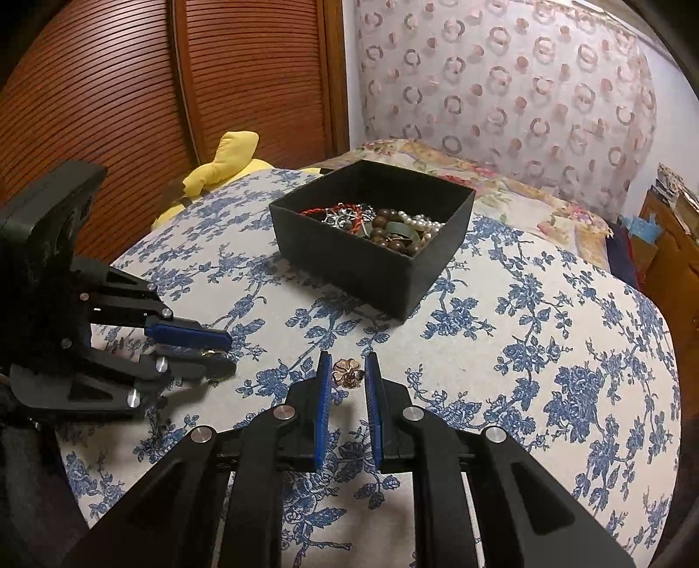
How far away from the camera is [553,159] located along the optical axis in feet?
4.16

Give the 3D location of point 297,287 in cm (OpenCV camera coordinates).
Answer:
(-4.0, -0.6, 21.4)

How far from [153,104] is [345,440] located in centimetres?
97.3

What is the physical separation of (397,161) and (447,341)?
116.2 cm

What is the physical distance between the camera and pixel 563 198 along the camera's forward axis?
1387 mm

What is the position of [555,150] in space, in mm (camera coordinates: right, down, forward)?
(1408, -983, 1222)

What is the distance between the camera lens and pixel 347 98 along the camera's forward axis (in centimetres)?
170.5

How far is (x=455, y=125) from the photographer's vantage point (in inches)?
61.72

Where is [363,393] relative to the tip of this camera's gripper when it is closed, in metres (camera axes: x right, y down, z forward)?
(0.008, 0.021, 0.021)

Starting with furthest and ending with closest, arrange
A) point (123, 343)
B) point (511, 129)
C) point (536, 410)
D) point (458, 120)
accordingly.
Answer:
1. point (458, 120)
2. point (511, 129)
3. point (123, 343)
4. point (536, 410)

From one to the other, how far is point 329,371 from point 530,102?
2047 millimetres

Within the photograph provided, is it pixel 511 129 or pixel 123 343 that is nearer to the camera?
pixel 123 343

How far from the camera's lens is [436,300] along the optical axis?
7.67 inches

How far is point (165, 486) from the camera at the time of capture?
4.5 centimetres

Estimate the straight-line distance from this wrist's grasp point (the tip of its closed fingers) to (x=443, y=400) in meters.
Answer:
0.06

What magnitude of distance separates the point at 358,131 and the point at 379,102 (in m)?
0.34

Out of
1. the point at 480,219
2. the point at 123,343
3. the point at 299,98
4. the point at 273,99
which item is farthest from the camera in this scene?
the point at 299,98

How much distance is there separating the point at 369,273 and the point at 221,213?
10.18 inches

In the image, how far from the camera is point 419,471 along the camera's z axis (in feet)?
0.19

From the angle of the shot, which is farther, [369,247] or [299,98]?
[299,98]

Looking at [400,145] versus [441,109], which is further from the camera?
[441,109]

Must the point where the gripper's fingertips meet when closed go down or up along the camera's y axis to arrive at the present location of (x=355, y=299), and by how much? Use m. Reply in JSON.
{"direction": "up", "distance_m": 0.033}

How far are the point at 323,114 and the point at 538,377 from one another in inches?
53.59

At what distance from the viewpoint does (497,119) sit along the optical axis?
135.1 cm

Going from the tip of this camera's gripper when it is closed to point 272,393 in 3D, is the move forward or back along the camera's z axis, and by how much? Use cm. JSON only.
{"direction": "forward", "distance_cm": 2.3}

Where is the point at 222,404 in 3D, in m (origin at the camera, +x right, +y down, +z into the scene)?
(-0.079, 0.069, 0.146)

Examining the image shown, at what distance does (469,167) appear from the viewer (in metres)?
1.13
